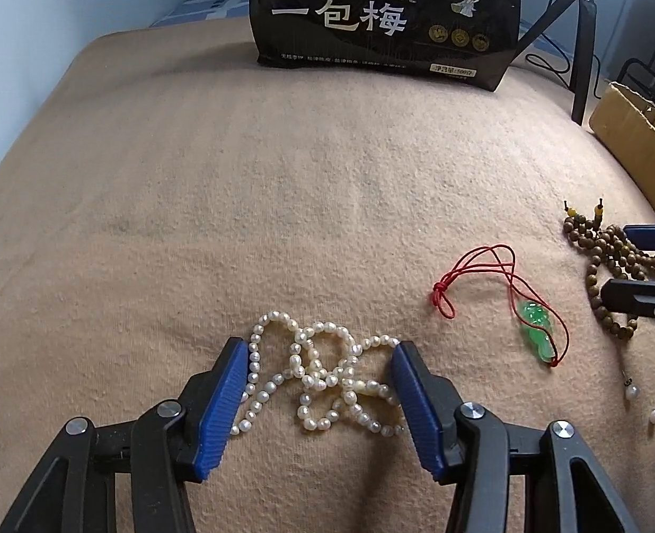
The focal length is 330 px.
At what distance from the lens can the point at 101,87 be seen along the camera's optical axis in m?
0.232

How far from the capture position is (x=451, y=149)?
0.189 meters

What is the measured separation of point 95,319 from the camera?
0.116m

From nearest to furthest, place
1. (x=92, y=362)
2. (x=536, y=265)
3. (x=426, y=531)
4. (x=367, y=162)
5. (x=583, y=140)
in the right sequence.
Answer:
1. (x=426, y=531)
2. (x=92, y=362)
3. (x=536, y=265)
4. (x=367, y=162)
5. (x=583, y=140)

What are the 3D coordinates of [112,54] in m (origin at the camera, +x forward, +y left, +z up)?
(0.268, 0.258, 0.257)

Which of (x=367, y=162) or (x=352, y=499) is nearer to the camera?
(x=352, y=499)

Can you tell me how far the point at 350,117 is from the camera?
20.0cm

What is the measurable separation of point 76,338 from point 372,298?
0.431 ft

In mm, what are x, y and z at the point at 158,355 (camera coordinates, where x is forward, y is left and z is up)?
(112, 66, -35)

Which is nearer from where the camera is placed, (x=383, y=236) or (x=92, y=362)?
(x=92, y=362)

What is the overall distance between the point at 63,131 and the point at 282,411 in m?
0.281

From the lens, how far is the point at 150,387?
4.13 inches

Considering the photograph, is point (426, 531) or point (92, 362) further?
point (92, 362)

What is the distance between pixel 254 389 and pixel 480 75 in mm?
306

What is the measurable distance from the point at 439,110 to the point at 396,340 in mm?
184

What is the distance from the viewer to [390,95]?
0.221 metres

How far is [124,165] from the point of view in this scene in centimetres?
16.8

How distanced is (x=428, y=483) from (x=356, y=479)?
26 mm

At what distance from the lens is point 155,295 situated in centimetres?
12.5

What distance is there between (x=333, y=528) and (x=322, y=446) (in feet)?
0.102

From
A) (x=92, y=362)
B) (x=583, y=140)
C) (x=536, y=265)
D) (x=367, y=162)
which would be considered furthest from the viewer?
(x=583, y=140)

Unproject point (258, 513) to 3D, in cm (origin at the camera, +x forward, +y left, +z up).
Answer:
(8.6, 2.2, -8.3)

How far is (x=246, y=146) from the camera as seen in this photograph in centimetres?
17.9
